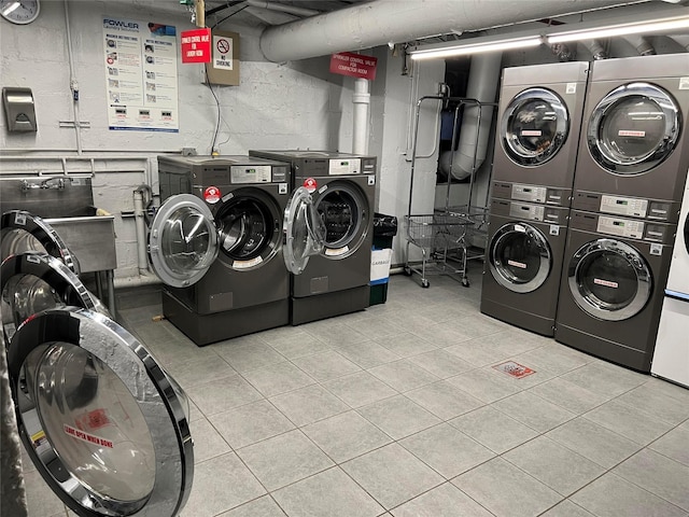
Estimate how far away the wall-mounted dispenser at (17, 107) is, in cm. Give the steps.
Edge pixels: (16, 87), (22, 133)
Physical span ≈ 35.6 cm
Span in the image = sqrt((22 - 16)^2 + (133 - 87)^2) = 46 px
Focal length ≈ 510 px
Distance = focal length * physical span / span in the image = 510 * 35.6 / 46 = 394.7 cm
